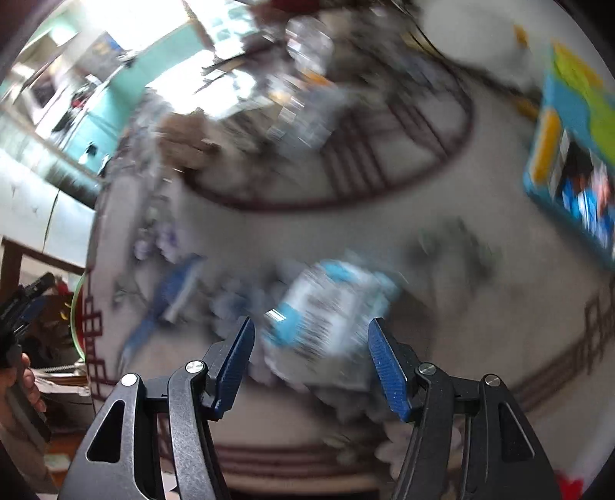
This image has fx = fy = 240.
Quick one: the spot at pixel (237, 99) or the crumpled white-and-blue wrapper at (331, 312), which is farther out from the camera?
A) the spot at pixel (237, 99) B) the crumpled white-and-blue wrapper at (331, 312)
A

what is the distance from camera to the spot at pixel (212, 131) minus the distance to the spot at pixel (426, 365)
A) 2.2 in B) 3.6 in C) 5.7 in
C

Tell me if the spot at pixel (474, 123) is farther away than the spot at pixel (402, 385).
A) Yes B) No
A

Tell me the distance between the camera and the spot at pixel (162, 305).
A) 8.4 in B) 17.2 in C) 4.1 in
A

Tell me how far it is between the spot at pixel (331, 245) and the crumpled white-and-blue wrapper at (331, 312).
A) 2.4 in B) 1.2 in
A

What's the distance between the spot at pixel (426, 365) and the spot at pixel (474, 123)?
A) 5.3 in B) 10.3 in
B

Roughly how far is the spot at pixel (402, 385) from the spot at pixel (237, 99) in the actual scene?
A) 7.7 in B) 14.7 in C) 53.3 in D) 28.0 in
B

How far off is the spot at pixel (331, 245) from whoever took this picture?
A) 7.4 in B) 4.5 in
A

